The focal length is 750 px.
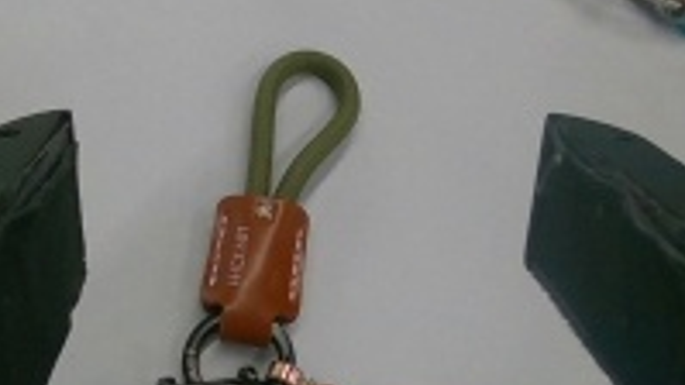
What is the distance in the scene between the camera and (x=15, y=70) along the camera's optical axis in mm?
210

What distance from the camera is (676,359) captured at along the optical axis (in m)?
0.082

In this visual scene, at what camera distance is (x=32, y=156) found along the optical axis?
0.088 meters

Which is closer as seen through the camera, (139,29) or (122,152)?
(122,152)

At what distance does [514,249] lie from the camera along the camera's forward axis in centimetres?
24.1

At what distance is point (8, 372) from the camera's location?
7.7 cm

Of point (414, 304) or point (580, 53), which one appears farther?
point (580, 53)

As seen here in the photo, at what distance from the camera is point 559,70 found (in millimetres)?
291

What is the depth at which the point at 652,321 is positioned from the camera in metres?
0.086

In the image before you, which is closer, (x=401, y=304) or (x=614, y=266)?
(x=614, y=266)

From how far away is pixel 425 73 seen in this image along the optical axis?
0.267m

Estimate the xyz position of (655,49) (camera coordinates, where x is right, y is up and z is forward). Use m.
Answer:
(0.127, 0.059, 0.318)

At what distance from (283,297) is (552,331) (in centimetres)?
8.7

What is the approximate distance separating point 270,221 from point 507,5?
15.4 centimetres

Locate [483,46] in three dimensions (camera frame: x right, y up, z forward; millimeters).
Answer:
(52, 55, 284)

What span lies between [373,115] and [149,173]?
0.079m

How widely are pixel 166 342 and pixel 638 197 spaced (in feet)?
0.430

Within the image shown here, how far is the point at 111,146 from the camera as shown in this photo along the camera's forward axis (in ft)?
0.687

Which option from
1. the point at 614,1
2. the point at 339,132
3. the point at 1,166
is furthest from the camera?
the point at 614,1

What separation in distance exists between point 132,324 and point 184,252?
0.025 metres

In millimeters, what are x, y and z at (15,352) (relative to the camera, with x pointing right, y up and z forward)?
(-36, -18, 79)

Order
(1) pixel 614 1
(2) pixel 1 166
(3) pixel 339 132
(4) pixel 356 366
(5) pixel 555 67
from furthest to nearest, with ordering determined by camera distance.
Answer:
(1) pixel 614 1 > (5) pixel 555 67 > (3) pixel 339 132 > (4) pixel 356 366 > (2) pixel 1 166
